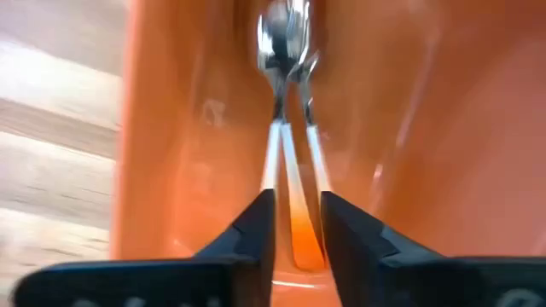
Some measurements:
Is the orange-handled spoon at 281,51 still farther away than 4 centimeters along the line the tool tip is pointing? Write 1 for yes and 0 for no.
0

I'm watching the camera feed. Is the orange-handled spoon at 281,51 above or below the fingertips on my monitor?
above

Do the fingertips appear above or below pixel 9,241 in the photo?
above

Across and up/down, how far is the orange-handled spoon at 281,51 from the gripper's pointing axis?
left by 0.9 centimeters / up by 5.5 centimeters

